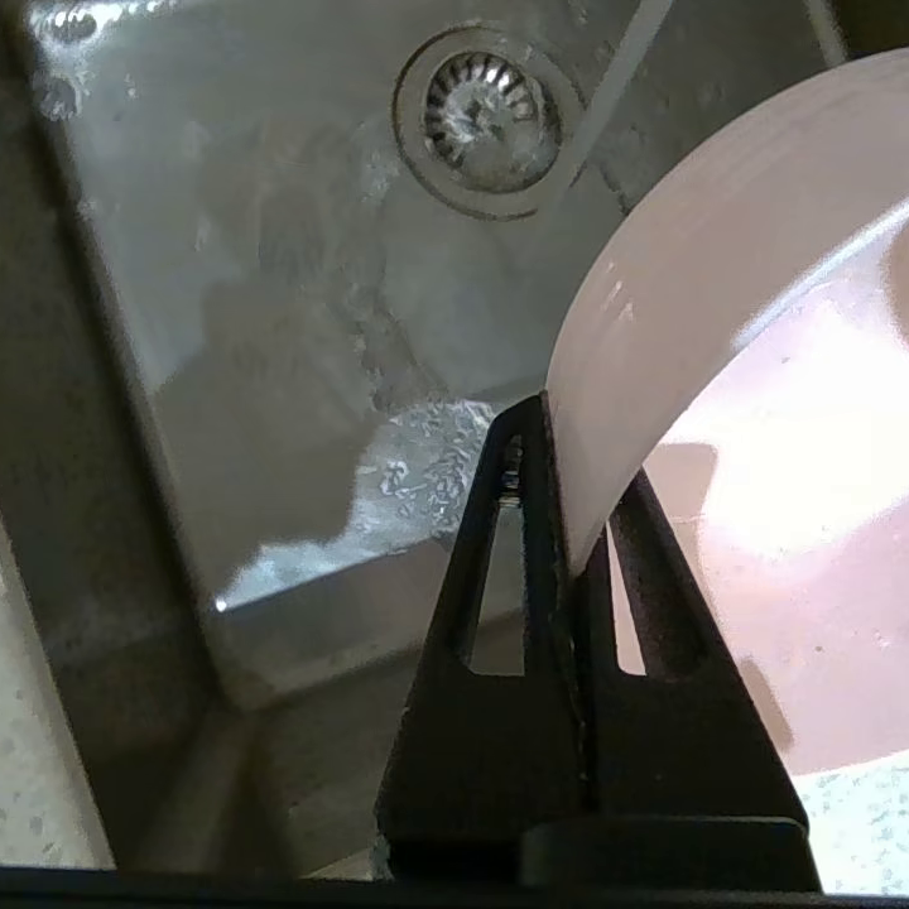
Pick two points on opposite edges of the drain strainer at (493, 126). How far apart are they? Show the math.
Physical span ≈ 10.0 cm
Edges: (399, 83), (556, 155)
Span in pixels = √((556 - 399)² + (155 - 83)²) = 173 px
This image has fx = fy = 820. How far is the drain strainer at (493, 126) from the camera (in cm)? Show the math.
Depth = focal length · physical span / span in pixels = 820 · 10.0 / 173 = 47.4 cm
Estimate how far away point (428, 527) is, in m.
0.452
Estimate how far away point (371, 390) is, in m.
0.455
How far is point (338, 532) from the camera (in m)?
0.443
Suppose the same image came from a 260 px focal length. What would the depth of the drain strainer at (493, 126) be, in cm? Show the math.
Depth = focal length · physical span / span in pixels = 260 · 10.0 / 173 = 15.0 cm
